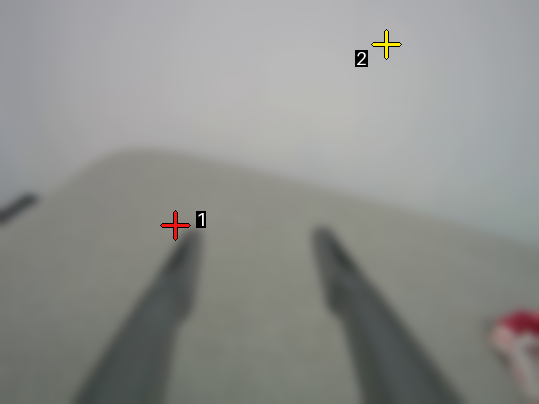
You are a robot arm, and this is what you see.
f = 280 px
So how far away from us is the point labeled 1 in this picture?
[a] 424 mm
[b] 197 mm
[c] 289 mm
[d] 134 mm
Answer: c
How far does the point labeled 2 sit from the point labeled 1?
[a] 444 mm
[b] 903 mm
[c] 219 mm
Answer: a
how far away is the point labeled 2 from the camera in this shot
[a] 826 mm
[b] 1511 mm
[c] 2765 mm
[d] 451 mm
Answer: d
